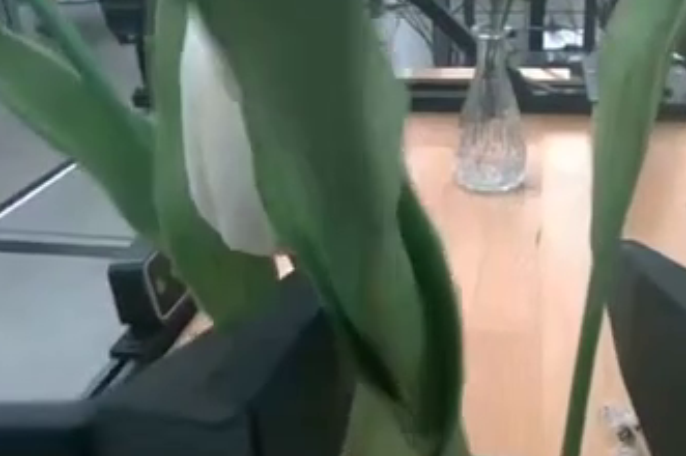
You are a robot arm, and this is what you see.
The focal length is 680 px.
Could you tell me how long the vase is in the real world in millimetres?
139

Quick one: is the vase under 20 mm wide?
no

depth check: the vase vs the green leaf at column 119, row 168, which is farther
vase

